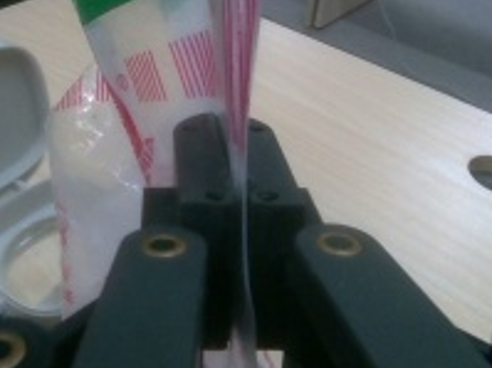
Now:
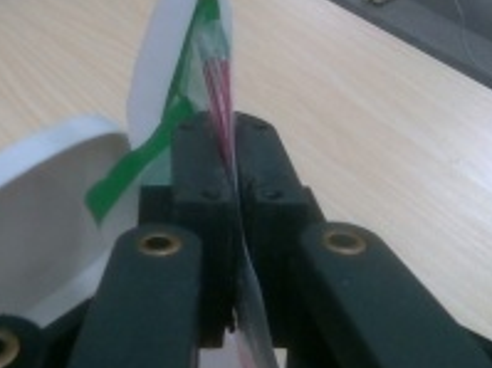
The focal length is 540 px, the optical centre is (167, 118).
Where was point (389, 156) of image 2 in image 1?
[281, 116]
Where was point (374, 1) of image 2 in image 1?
[315, 25]
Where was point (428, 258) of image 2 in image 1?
[309, 183]
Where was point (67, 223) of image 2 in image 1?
out of view
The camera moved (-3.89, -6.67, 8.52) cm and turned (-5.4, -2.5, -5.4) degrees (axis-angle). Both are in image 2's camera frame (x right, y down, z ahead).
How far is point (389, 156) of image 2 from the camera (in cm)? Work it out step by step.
In image 1: (281, 116)
Lens distortion: small
With the camera's turn undone = (281, 116) rotated by (5.4, 2.5, 5.4) degrees = (308, 77)
Parallax in x = 308 - 389 = -81 px
Pixels from centre = 308 - 167 = 141 px
Depth = (focal length * move right - pixels from centre * move ahead) / parallax = (540 * (-3.89) - 141 * 8.52) / (-81) = (-2100.6 - 1201.32) / (-81) = -3301.92 / (-81) = 40.8 cm
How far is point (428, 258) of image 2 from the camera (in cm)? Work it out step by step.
In image 1: (309, 183)
Lens distortion: small
With the camera's turn undone = (309, 183) rotated by (5.4, 2.5, 5.4) degrees = (329, 147)
Parallax in y = 147 - 258 = -111 px
Pixels from centre = 147 - 118 = 29 px
Depth = (focal length * move down - pixels from centre * move ahead) / parallax = (540 * (-6.67) - 29 * 8.52) / (-111) = (-3601.8 - 247.08) / (-111) = -3848.88 / (-111) = 34.7 cm
